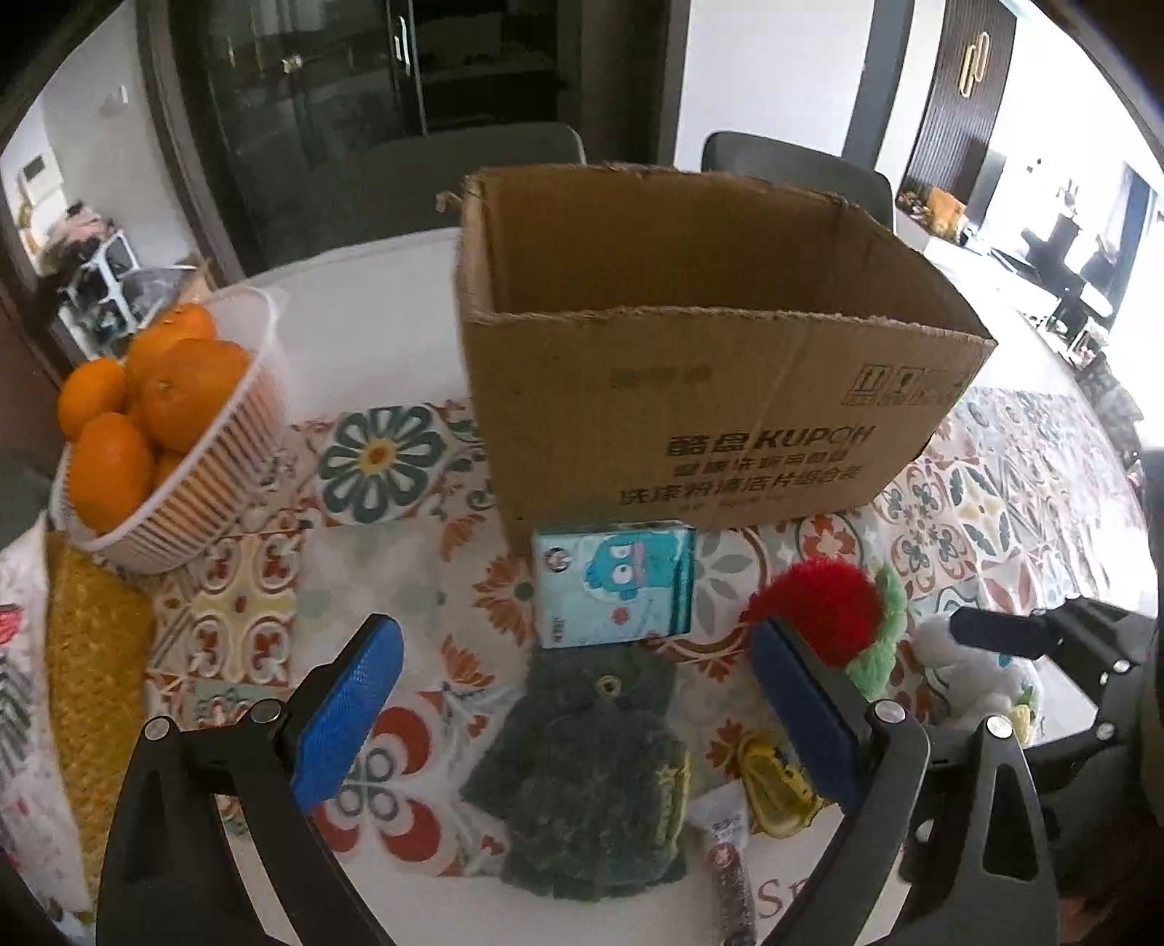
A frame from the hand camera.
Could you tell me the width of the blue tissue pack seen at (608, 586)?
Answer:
approx. 70 mm
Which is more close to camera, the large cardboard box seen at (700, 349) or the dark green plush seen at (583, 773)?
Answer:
the large cardboard box
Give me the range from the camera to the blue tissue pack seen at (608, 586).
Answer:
approx. 188 mm
